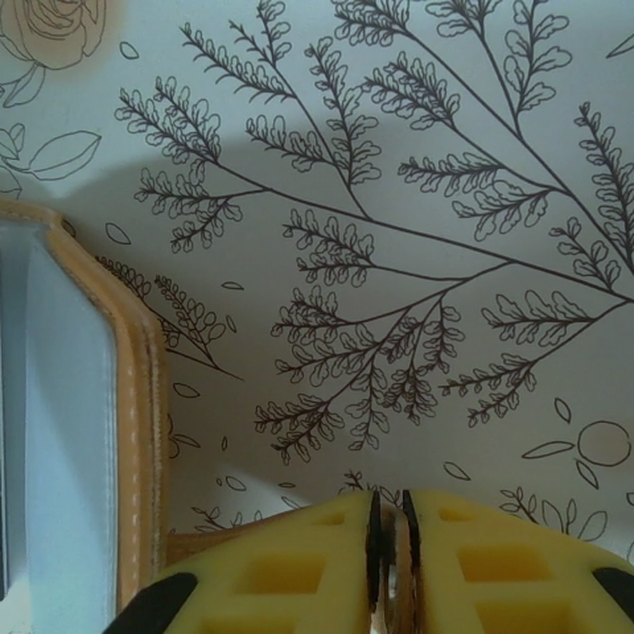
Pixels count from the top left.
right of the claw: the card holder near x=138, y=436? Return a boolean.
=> False
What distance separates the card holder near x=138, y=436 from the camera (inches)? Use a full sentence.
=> The card holder near x=138, y=436 has a depth from the camera of 3.1 inches.
